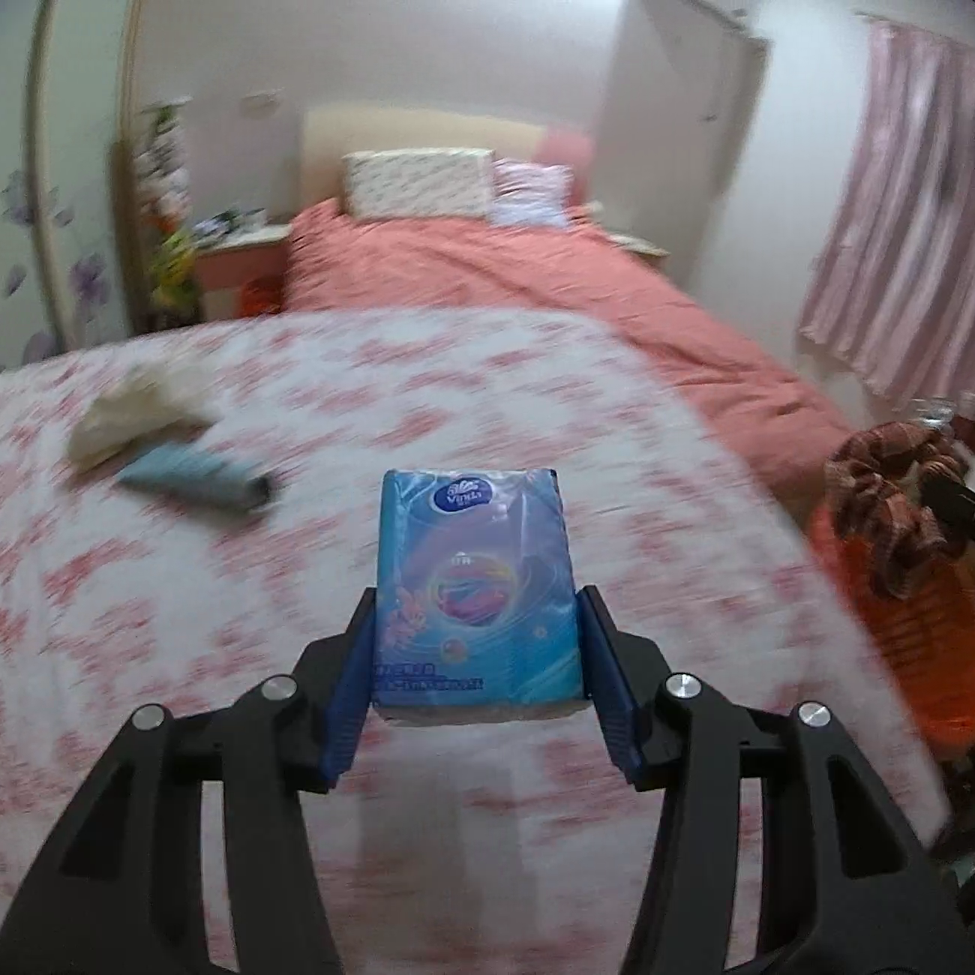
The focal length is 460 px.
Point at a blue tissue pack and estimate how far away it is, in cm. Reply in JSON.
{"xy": [475, 585], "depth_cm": 10.8}
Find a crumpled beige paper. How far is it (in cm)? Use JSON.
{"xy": [124, 417], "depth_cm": 22.2}
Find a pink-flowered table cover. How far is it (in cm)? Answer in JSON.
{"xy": [109, 637], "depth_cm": 15.2}
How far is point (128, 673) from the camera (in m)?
0.144
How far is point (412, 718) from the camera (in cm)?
10.2
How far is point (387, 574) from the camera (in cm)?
10.8
